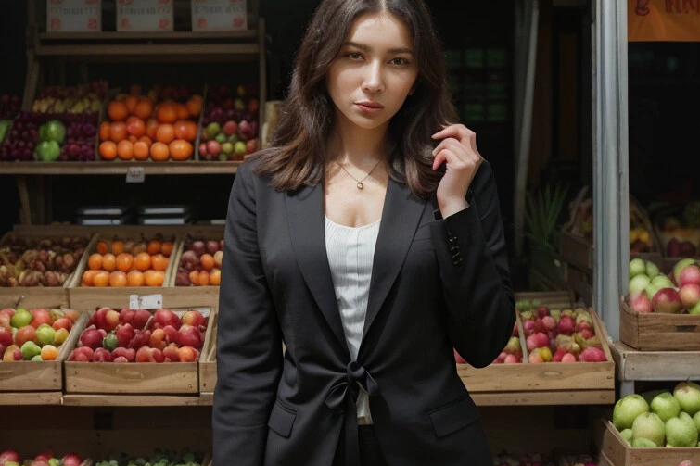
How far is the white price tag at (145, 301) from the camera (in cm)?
509.4
